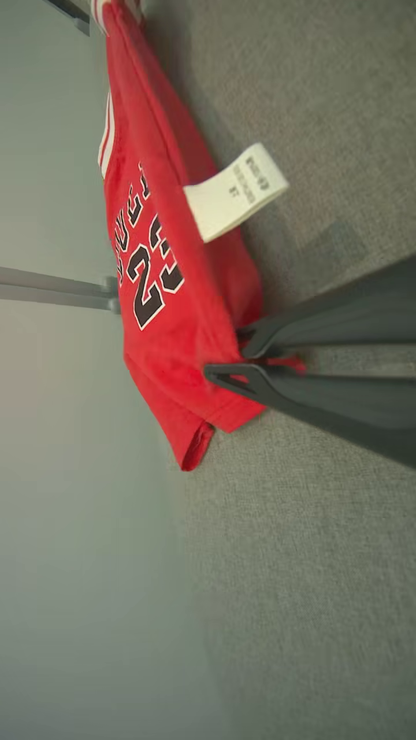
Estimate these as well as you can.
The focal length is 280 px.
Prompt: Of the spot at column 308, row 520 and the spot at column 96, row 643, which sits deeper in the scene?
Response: the spot at column 96, row 643

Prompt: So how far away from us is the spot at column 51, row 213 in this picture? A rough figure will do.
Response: 58 cm

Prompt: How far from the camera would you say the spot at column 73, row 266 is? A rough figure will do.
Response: 58 cm

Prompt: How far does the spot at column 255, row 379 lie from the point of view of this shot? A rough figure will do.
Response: 8 cm

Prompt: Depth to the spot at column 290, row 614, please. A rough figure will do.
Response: 16 cm

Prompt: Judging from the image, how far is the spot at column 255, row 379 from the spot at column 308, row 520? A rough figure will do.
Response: 12 cm

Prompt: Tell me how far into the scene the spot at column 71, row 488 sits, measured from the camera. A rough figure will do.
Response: 46 cm

